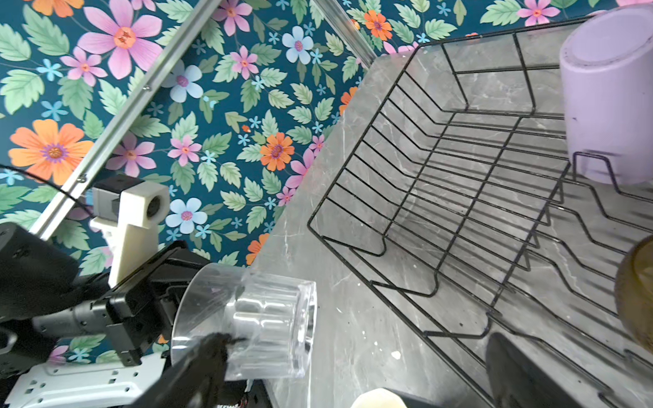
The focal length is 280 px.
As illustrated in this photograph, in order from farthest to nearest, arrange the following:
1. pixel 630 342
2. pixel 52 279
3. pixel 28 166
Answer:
1. pixel 28 166
2. pixel 52 279
3. pixel 630 342

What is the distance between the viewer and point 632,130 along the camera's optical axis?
196mm

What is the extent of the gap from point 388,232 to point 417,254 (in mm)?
69

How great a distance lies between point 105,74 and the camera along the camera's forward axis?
603mm

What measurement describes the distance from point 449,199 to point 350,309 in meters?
0.226

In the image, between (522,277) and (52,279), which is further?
(522,277)

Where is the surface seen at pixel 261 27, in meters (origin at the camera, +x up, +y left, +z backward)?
(0.420, 0.160, -0.701)

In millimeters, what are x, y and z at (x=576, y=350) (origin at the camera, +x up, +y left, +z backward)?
(-125, -228, -241)

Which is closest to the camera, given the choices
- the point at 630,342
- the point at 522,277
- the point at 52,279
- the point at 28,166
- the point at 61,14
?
the point at 630,342

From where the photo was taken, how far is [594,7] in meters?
0.364

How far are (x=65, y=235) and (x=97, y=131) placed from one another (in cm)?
21.8

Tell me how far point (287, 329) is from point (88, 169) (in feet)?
2.027

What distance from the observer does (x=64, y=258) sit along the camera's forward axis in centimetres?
28.5

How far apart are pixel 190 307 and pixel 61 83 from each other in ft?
2.041

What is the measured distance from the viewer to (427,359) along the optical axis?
0.340 m

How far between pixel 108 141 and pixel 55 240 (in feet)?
0.745

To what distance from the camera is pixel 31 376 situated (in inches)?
18.46

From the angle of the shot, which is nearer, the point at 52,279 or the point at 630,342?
the point at 630,342

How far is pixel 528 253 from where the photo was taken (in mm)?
299

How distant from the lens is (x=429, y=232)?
16.07 inches

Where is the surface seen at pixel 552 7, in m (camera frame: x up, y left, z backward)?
(0.299, -0.365, -0.402)

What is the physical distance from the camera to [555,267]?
27.6cm

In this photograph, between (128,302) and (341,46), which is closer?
(128,302)
